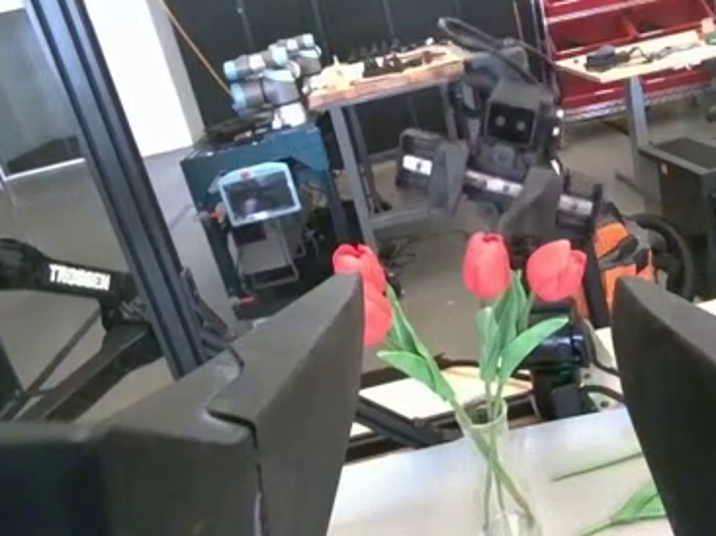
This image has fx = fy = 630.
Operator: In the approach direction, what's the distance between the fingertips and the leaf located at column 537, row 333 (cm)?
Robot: Around 33.8cm forward.
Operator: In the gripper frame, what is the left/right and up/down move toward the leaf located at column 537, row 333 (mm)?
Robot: It's 72mm right and 233mm down.
